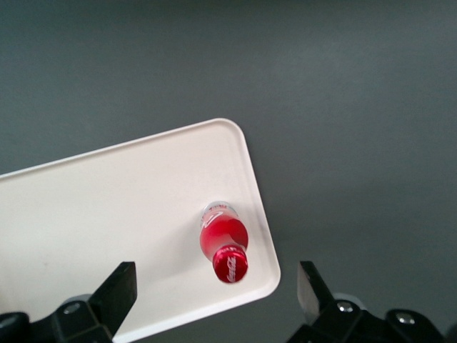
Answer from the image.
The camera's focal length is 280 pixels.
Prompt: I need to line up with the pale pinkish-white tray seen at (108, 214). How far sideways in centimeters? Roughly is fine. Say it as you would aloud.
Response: Sixteen centimetres to the left.

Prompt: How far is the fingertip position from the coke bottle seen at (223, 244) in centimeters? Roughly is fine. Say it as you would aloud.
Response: Eight centimetres.

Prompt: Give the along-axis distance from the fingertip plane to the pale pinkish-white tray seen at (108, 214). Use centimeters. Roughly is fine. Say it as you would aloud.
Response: Twenty-two centimetres.

